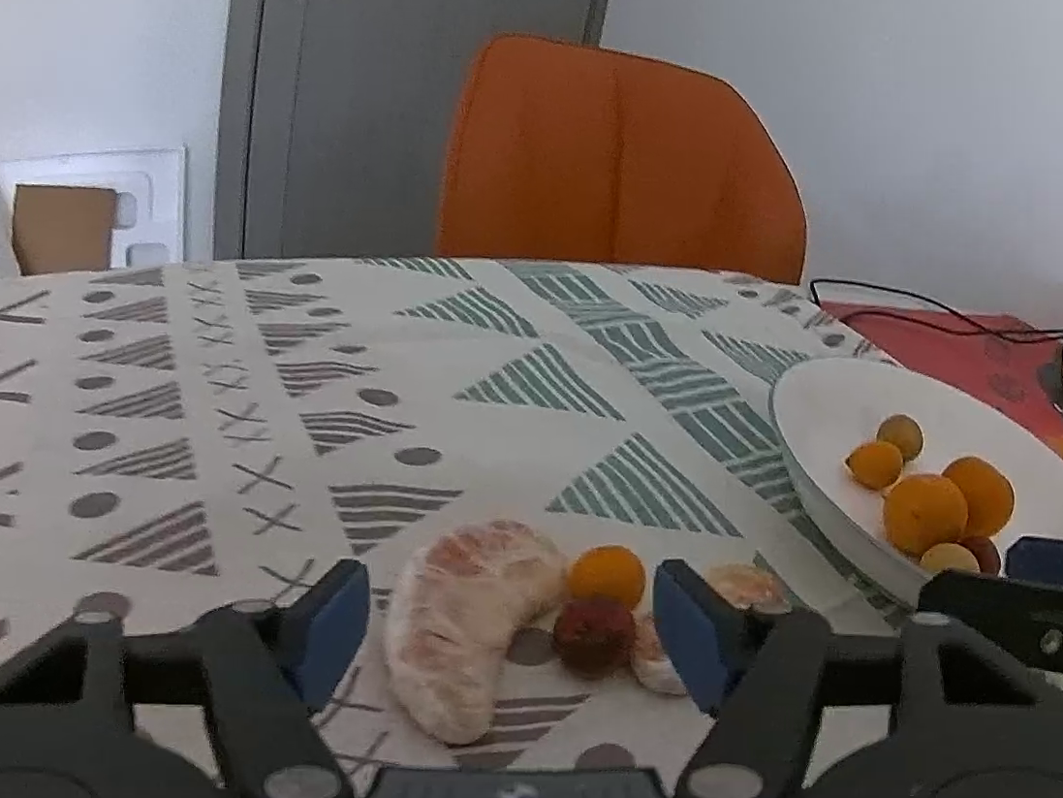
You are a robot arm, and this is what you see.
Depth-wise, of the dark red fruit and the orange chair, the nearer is the dark red fruit.
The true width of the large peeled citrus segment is 3.8 centimeters.
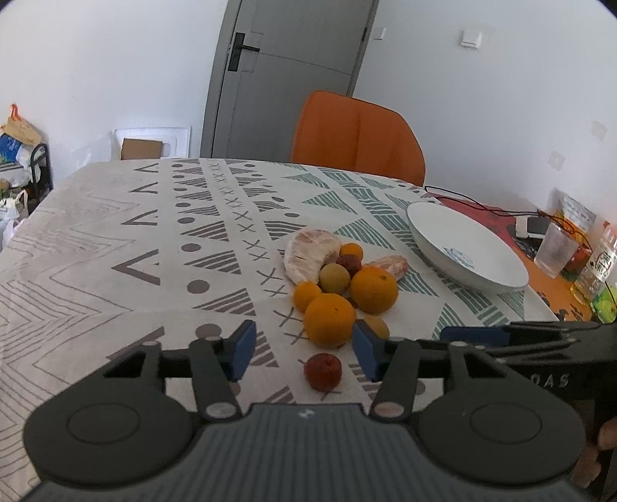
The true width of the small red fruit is 2.4 centimeters.
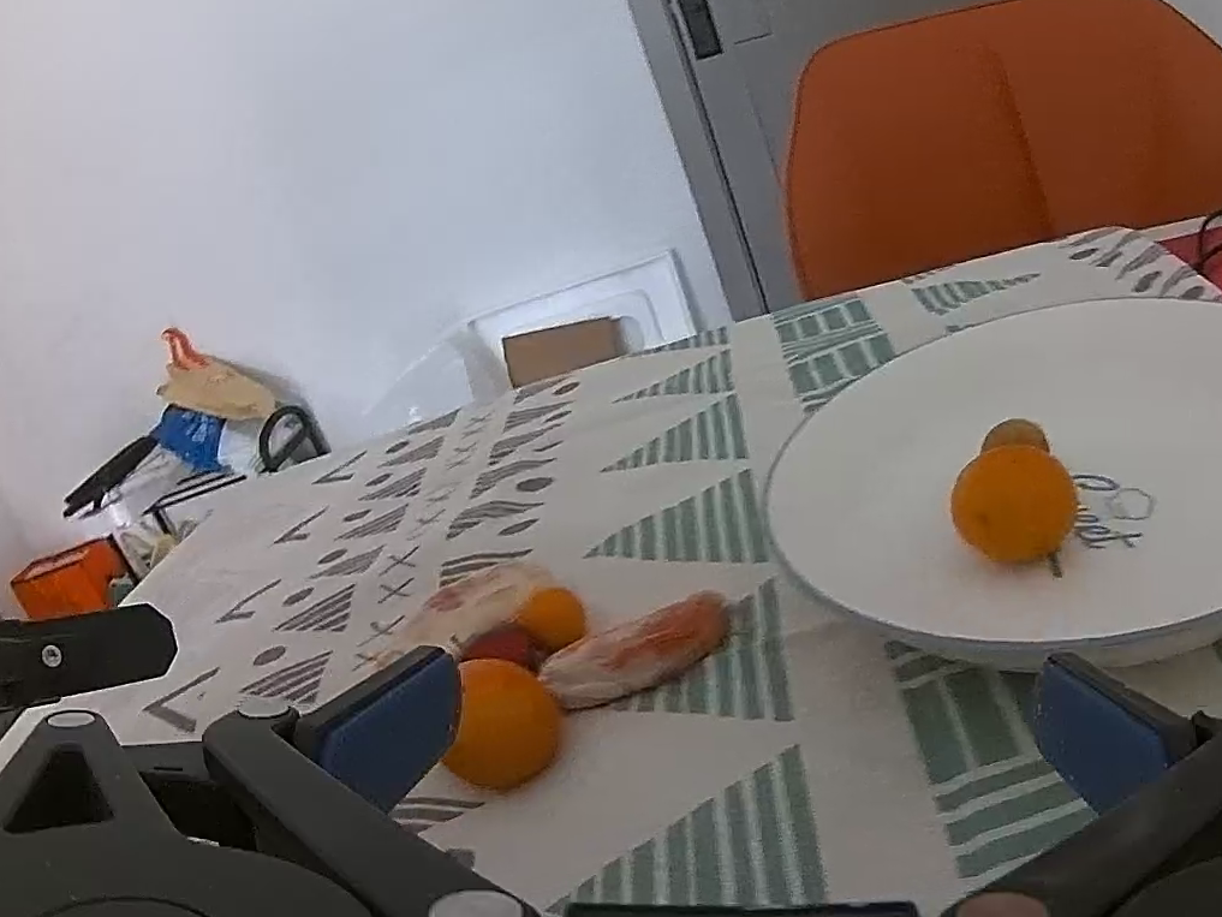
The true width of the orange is 3.8 centimeters.
